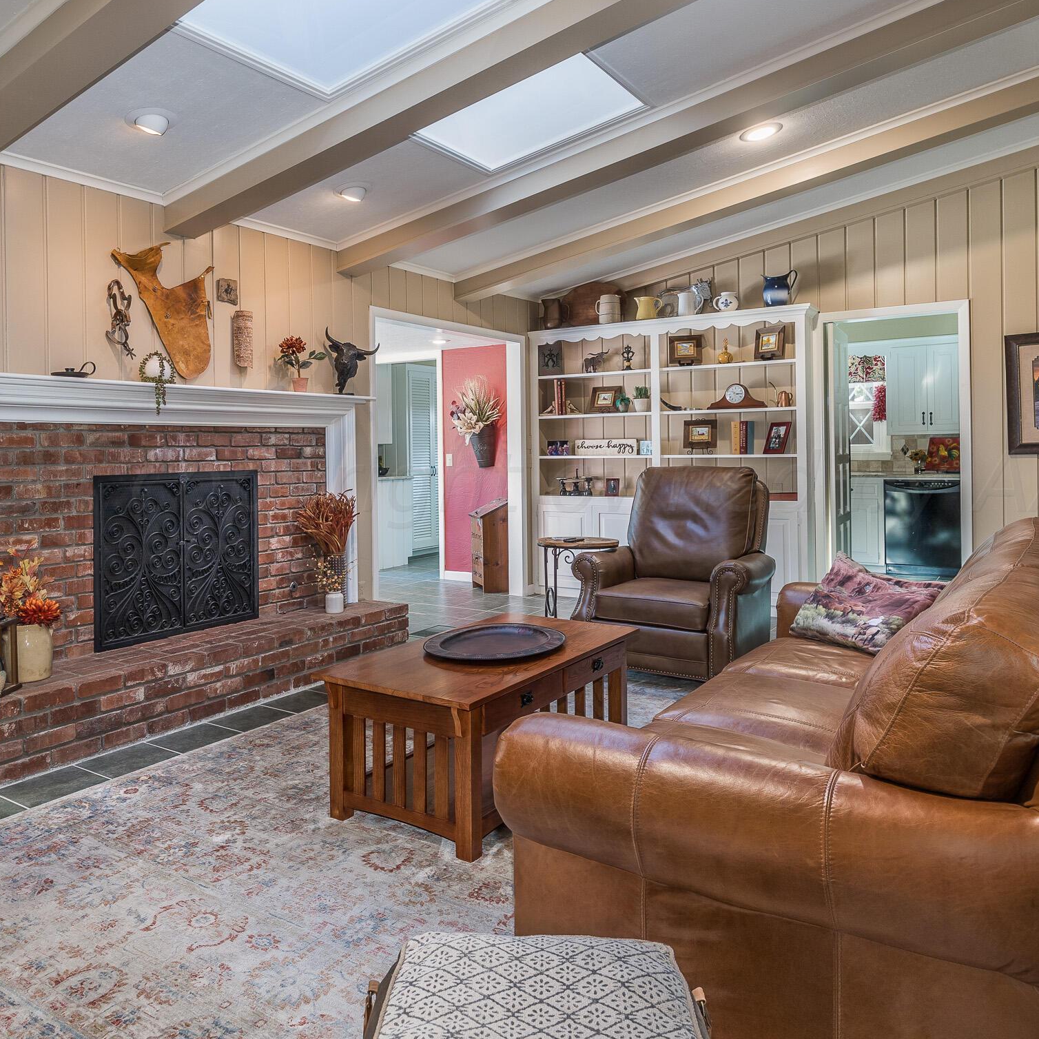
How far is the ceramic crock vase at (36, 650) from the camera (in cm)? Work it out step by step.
Edge pixels: (33, 624), (33, 681)
Real span ~ 22.2 cm
Span in pixels = 681 - 624 = 57 px
Focal length ~ 850 px
Depth = focal length * real span / span in pixels = 850 * 22.2 / 57 = 331.1 cm
